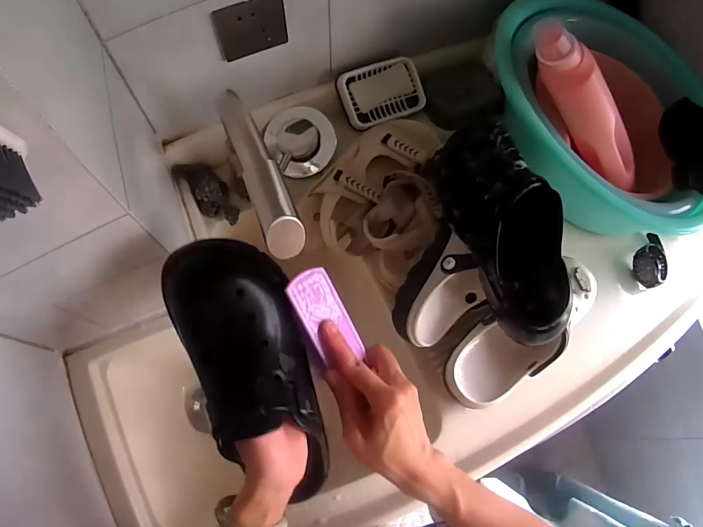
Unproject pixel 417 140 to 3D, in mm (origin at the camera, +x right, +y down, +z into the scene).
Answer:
(95, -170, 590)

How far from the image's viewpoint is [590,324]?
0.568m

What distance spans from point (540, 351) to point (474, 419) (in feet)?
0.401

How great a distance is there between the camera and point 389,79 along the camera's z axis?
62.6 cm

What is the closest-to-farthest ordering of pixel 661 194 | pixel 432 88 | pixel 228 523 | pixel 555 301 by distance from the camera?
pixel 228 523 → pixel 555 301 → pixel 661 194 → pixel 432 88

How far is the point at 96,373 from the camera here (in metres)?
0.508

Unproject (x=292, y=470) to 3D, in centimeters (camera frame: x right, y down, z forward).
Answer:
(-4.5, 17.5, 33.8)

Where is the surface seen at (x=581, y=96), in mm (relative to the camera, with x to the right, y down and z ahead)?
(285, -196, 451)

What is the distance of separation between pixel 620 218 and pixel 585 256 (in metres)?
0.113

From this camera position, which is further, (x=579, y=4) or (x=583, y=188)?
(x=579, y=4)

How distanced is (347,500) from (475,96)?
0.652m

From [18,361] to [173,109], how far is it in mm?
392

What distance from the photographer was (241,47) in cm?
49.5

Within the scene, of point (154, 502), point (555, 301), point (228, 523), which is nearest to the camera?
point (228, 523)

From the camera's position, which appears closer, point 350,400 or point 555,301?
point 350,400

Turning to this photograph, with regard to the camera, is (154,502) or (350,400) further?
(154,502)

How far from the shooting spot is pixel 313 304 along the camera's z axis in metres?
0.374

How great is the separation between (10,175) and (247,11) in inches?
14.93

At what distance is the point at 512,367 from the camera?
522 millimetres

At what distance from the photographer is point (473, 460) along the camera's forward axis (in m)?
0.516

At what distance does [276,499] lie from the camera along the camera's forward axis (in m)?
0.326

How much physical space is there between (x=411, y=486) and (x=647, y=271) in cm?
50.0

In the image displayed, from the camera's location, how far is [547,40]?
0.432 metres
